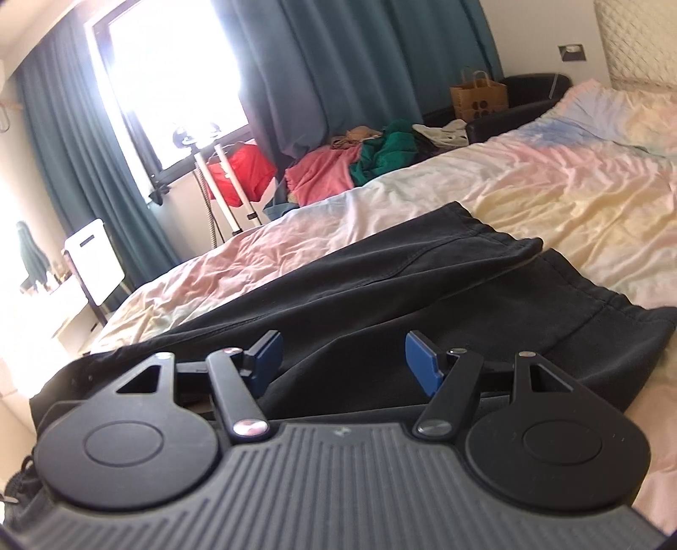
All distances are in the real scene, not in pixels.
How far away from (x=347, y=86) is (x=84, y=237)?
1.561 meters

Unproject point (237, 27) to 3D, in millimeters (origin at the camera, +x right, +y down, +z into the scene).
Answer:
(-589, -1279, 1290)

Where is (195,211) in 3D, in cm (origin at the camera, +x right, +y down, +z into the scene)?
(-91.9, -31.1, 177.1)

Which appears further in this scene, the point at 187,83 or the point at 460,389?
the point at 187,83

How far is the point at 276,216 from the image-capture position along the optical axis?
1.553 metres

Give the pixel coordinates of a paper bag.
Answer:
(478, 99)

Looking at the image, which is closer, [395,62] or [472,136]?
[472,136]

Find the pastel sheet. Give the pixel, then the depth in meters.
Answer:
[571,195], 0.458 meters

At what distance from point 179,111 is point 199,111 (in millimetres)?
144

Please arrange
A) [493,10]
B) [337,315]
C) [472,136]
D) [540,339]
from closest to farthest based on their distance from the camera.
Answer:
[540,339], [337,315], [472,136], [493,10]

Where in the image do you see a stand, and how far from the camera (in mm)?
(211, 186), 1205 mm

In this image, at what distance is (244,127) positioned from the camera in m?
1.635

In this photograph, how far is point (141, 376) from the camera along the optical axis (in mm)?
71

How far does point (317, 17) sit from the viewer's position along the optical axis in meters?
1.316

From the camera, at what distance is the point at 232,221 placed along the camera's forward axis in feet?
4.223

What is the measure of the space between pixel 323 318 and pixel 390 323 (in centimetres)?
9.0

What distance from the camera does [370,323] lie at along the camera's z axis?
35.5 centimetres

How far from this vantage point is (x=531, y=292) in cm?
31.7

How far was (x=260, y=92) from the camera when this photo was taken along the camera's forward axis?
1462 millimetres

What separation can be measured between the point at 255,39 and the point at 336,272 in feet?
5.030
